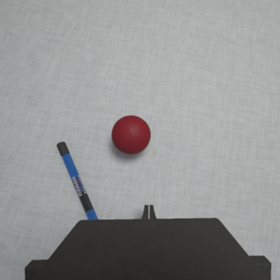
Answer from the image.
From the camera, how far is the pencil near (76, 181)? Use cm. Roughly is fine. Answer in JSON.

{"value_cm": 17}

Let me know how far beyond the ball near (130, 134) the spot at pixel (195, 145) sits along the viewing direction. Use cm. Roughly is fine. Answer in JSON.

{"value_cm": 3}

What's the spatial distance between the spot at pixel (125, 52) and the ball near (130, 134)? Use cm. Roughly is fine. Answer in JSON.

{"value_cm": 11}

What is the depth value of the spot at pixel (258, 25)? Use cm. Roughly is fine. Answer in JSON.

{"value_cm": 21}

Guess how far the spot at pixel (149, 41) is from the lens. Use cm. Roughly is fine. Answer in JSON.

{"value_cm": 21}

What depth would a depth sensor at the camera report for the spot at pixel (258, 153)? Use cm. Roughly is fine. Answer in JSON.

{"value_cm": 18}

